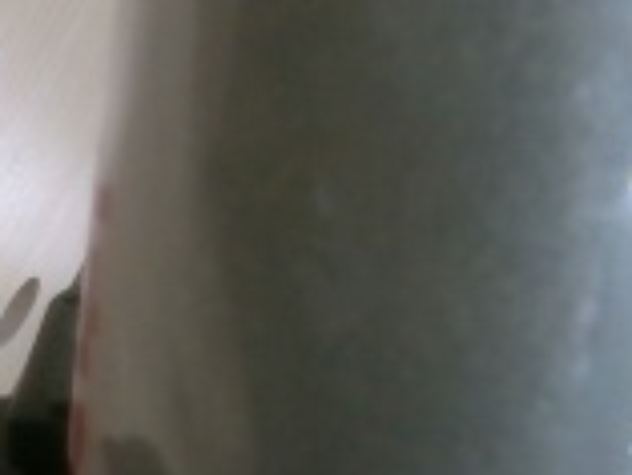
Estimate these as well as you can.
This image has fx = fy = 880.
| the bag located at column 408, row 307 depth estimate (centimeters) | 5.9 |
| nearer to lens (pixel column 219, row 227 / pixel column 94, row 70) | pixel column 219, row 227 |
| pixel column 267, row 332 z distance from camera (centimeters) | 6.2 |
| range to pixel column 251, row 239 (centimeters) | 6.2 |
| lens-to-pixel column 239, row 311 distance (centimeters) | 6.2 |
| depth at pixel column 207, row 179 (centimeters) | 6.4 |
